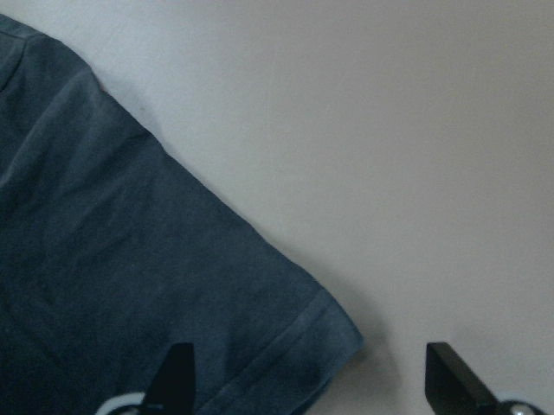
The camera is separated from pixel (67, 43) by 26.1 centimeters.
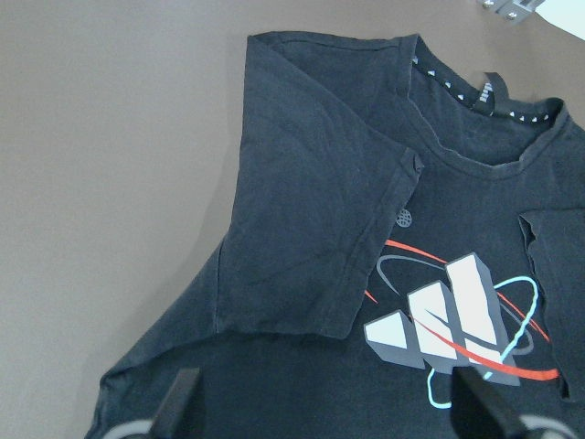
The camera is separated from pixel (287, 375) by 30.1 centimeters.
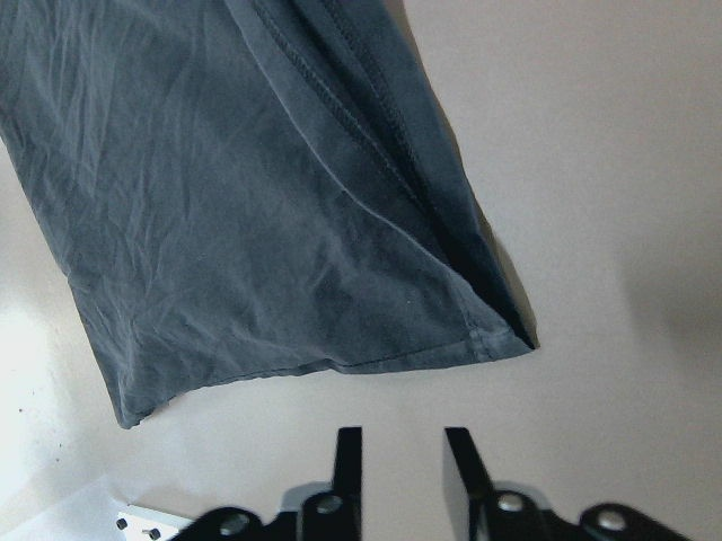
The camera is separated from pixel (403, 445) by 27.0 centimeters.
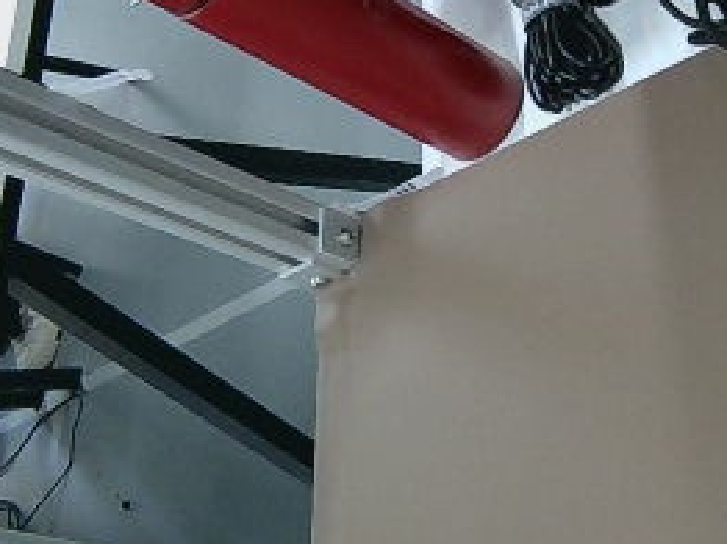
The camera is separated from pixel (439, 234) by 70.8 centimeters.
